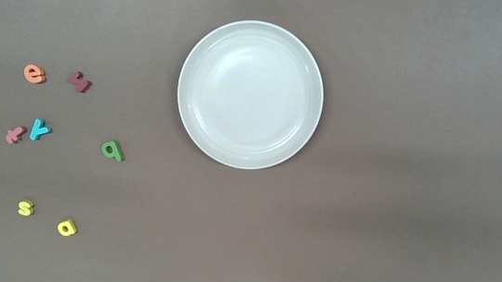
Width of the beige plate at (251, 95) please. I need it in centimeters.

19.9 centimeters

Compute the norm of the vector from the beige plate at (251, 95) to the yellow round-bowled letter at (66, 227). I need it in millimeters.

376 millimeters

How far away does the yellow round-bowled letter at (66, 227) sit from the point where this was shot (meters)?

0.592 meters

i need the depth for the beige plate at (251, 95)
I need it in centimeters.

50.6 centimeters

